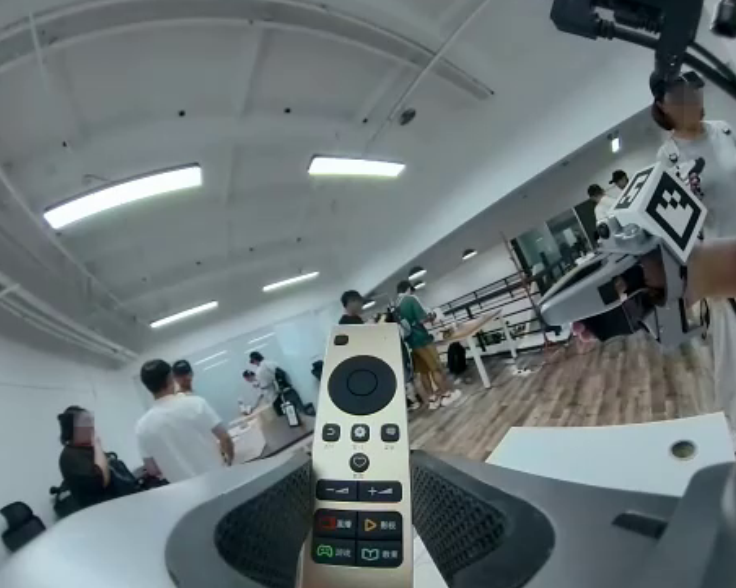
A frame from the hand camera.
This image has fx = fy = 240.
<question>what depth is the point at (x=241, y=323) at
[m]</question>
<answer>The point at (x=241, y=323) sits about 5.201 m away.</answer>
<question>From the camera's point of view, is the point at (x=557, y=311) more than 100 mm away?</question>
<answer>Yes.</answer>
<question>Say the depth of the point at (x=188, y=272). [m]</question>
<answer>The camera is 4.148 m from the point at (x=188, y=272).</answer>
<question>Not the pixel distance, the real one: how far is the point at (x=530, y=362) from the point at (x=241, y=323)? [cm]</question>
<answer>Estimated: 555.5 cm.</answer>
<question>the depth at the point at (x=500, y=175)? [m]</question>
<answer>Looks like 3.033 m.</answer>
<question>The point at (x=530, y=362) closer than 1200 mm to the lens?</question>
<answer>No.</answer>
